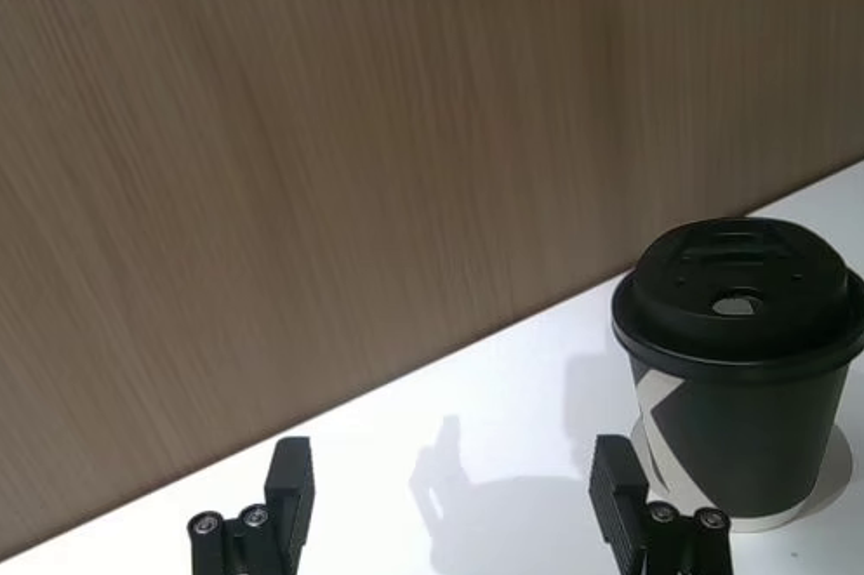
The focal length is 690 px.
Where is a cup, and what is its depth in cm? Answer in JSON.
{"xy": [741, 402], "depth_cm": 23.0}
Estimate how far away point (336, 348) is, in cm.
40.7
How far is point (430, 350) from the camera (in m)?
0.44
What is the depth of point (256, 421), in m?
0.40
